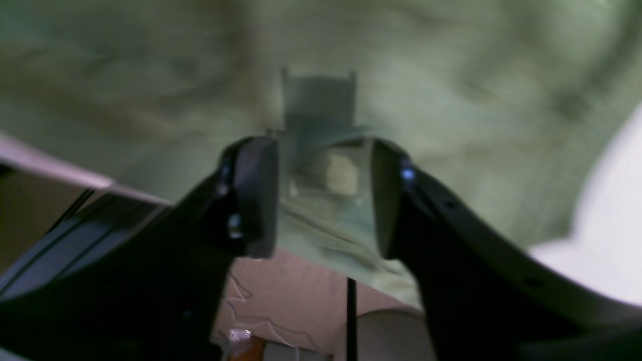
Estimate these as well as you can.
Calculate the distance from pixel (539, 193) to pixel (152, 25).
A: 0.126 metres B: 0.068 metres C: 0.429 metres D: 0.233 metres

D

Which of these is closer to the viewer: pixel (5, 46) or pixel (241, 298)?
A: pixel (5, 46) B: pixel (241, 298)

A

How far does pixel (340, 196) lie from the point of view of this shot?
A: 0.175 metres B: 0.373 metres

A

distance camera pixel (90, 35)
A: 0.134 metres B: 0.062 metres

A

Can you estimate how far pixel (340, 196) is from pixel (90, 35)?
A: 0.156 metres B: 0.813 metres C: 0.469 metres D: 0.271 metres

A

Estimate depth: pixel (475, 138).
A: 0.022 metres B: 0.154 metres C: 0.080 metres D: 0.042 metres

B

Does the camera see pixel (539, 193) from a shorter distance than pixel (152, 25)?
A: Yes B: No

B

